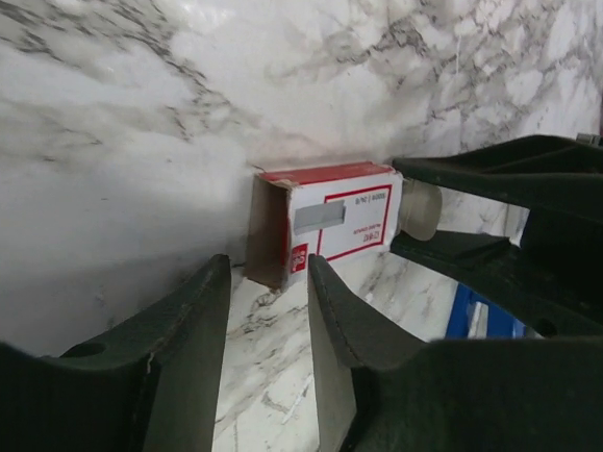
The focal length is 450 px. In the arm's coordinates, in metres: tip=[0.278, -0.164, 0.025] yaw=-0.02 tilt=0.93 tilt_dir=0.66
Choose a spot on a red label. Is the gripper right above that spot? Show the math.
Red label: at (298, 253)
Where the gripper would land: (245, 254)
Error right in the picture ≈ 0.012 m
Error up in the picture ≈ 0.000 m
Picture right, in the arm's axes = (cos(yaw), sin(yaw)) = (cos(-0.02), sin(-0.02)) = (1.000, -0.020)
Picture up, in the arm's axes = (-sin(yaw), cos(yaw)) = (0.020, 1.000)
Move = error right · picture right + error up · picture up = 0.012 · (1.000, -0.020) + 0.000 · (0.020, 1.000) = (0.012, 0.000) m
New position = tip + move = (0.278, -0.164) + (0.012, 0.000) = (0.290, -0.164) m
Distance to move = √(0.012² + 0.000²) = 0.012 m
Lined up (within 0.02 m)? 0.012 < 0.02, so yes
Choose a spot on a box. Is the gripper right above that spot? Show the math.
Box: at (322, 207)
Where the gripper would land: (245, 254)
Error right in the picture ≈ 0.024 m
Error up in the picture ≈ 0.014 m
Picture right, in the arm's axes = (cos(yaw), sin(yaw)) = (cos(-0.02), sin(-0.02)) = (1.000, -0.020)
Picture up, in the arm's axes = (-sin(yaw), cos(yaw)) = (0.020, 1.000)
Move = error right · picture right + error up · picture up = 0.024 · (1.000, -0.020) + 0.014 · (0.020, 1.000) = (0.024, 0.014) m
New position = tip + move = (0.278, -0.164) + (0.024, 0.014) = (0.302, -0.150) m
Distance to move = √(0.024² + 0.014²) = 0.028 m
Lined up (within 0.02 m)? 0.028 ≥ 0.02, so no
